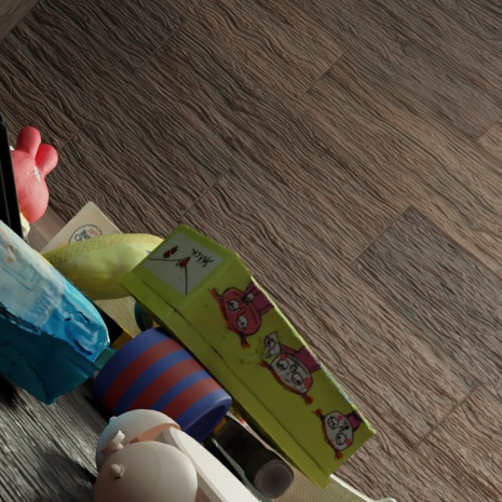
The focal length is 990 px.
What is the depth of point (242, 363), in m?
0.79
